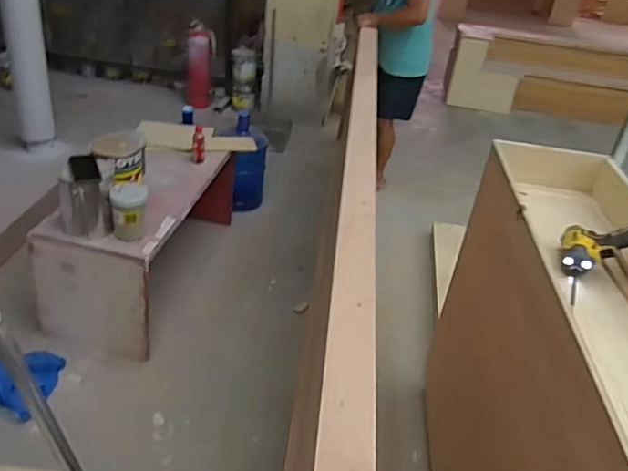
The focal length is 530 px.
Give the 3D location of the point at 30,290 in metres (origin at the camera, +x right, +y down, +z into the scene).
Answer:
(-0.994, 0.189, 1.863)

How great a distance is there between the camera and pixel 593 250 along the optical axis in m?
1.081

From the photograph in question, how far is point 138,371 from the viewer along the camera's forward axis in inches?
66.26

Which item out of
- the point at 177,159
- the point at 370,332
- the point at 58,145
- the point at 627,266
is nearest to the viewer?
the point at 370,332

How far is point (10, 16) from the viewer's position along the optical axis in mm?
2131

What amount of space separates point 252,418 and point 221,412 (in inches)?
3.96

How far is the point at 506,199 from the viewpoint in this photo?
116.7 cm

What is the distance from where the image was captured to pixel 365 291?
0.936 m

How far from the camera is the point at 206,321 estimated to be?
1.996 m

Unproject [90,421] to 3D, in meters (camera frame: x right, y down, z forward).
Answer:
(-0.659, 0.544, 1.606)

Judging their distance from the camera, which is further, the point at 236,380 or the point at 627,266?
the point at 236,380

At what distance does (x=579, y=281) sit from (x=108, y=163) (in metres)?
1.295

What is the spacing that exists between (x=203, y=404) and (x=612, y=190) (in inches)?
51.18

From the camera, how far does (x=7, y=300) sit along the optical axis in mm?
1853

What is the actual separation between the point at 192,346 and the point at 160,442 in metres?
0.358

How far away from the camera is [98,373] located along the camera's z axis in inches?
65.77

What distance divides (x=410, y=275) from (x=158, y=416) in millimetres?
991

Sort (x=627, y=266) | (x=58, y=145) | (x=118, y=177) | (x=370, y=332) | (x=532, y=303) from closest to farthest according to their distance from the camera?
1. (x=370, y=332)
2. (x=532, y=303)
3. (x=627, y=266)
4. (x=118, y=177)
5. (x=58, y=145)

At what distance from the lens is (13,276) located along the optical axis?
1869 millimetres

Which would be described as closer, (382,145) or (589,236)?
(589,236)

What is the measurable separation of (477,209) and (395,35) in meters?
1.194

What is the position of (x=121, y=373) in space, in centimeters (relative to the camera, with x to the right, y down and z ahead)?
(-59.3, 42.3, 166.8)

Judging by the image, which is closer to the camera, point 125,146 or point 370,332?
point 370,332
